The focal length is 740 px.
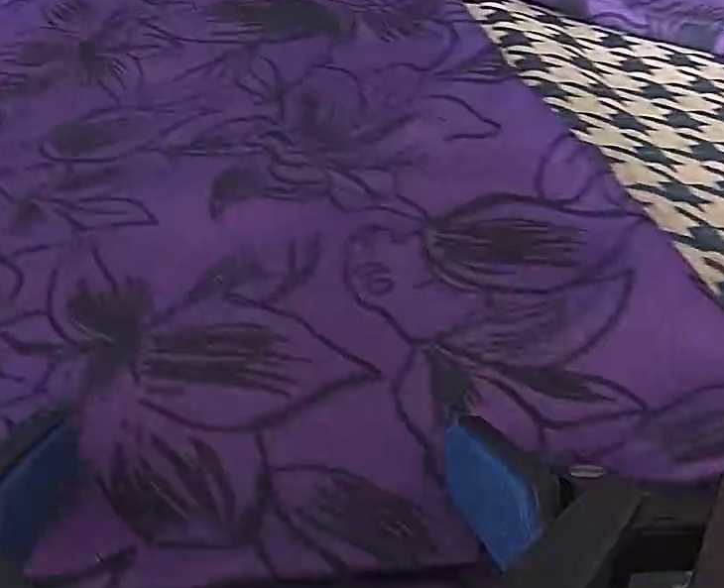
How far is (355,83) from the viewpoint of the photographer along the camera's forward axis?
0.892 feet

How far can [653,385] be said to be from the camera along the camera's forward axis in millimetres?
166

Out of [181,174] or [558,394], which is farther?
[181,174]

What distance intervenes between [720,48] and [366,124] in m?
0.17

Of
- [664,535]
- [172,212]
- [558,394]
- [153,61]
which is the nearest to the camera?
[664,535]

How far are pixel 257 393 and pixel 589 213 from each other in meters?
0.11

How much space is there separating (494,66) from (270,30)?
107 mm

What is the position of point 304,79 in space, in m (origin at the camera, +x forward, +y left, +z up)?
(0.277, 0.021, 0.083)

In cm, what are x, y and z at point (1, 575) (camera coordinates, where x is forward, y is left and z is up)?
(6.4, 3.5, -2.9)

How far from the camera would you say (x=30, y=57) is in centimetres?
30.9

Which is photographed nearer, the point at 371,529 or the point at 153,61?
the point at 371,529

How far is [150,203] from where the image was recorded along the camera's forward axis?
0.23 metres

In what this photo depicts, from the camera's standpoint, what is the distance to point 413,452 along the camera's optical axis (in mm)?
160

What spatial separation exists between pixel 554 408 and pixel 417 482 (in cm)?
3.7

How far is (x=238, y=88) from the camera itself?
0.28 m

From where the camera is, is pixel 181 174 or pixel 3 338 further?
pixel 181 174

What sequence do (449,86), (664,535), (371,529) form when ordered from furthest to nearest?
(449,86)
(371,529)
(664,535)

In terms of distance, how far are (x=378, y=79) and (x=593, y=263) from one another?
120mm

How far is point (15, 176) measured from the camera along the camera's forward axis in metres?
0.24

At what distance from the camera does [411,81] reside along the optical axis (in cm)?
26.8

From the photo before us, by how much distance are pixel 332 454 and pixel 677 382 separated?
83 mm

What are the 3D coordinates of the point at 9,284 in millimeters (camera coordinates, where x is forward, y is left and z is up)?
(200, 103, 2)

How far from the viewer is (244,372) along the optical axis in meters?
0.17
